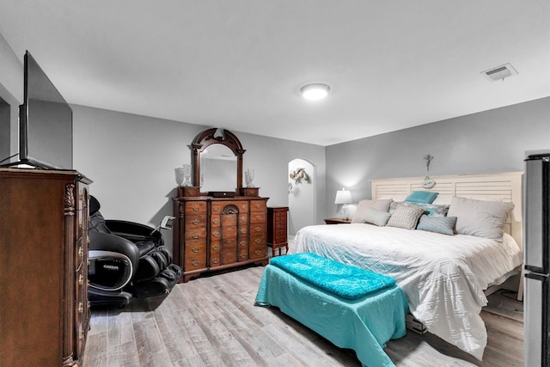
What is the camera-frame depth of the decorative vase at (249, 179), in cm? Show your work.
Opposite edges: (249, 168), (249, 187)
Actual size across the line of sight ≈ 32.5 cm
Size in pixels = 187 - 168 = 19 px
Focal length ≈ 250 px
Depth = focal length * actual size / size in pixels = 250 * 32.5 / 19 = 427.6 cm
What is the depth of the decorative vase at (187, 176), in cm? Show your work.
Opposite edges: (187, 163), (187, 186)
Actual size across the line of sight ≈ 33.9 cm
Size in pixels = 186 - 163 = 23 px
Depth = focal length * actual size / size in pixels = 250 * 33.9 / 23 = 368.5 cm
